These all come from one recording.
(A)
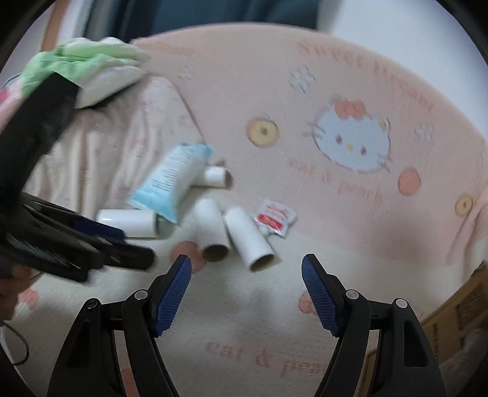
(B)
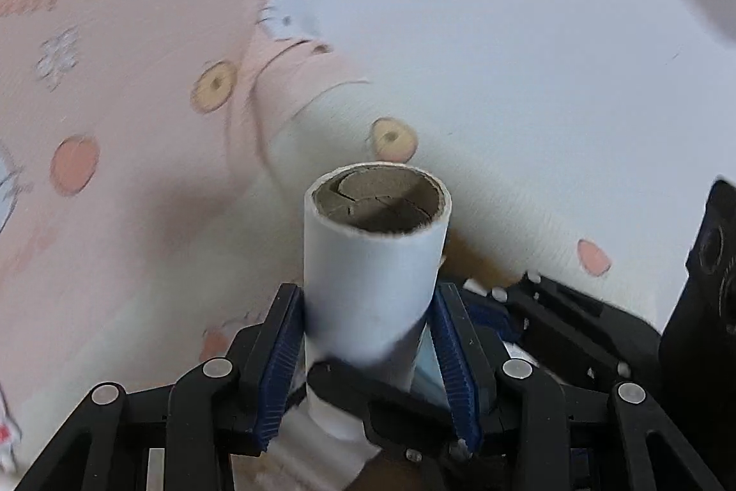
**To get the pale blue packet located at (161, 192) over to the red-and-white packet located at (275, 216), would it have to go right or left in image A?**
right

